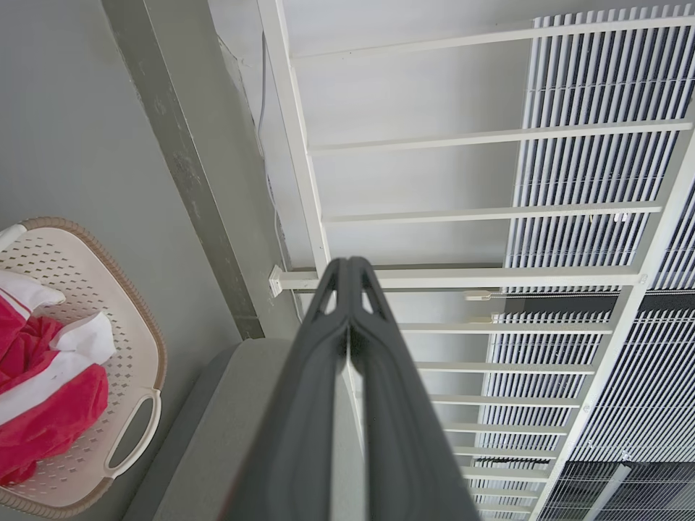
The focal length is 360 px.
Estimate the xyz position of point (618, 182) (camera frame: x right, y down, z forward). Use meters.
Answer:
(0.605, -0.174, 0.781)

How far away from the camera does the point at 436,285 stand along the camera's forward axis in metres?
0.984

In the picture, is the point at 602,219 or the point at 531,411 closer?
the point at 602,219

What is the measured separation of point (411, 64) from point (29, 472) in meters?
1.016

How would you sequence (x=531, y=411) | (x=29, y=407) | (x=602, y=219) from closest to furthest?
(x=29, y=407), (x=602, y=219), (x=531, y=411)

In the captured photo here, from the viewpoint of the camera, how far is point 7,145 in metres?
0.397

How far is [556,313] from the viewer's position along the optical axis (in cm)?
105.0

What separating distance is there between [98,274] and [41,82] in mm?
289

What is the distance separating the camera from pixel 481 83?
869 mm

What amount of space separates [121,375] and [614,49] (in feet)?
3.274

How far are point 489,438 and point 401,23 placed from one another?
1.437 meters

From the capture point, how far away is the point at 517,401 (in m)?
1.234

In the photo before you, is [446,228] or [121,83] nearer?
[121,83]

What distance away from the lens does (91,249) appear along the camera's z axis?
0.373 metres

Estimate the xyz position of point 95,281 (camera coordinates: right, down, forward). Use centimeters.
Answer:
(-30.4, 2.5, 40.7)

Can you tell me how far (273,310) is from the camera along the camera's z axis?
105.0cm

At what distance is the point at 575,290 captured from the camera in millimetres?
992

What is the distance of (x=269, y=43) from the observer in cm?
66.3

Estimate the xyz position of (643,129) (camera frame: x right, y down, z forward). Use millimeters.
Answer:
(593, -262, 691)

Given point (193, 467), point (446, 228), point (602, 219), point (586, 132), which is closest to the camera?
point (193, 467)

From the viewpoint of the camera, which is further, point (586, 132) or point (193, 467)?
point (586, 132)

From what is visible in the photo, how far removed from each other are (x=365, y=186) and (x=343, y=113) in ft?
0.696

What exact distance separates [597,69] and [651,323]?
2.513 feet
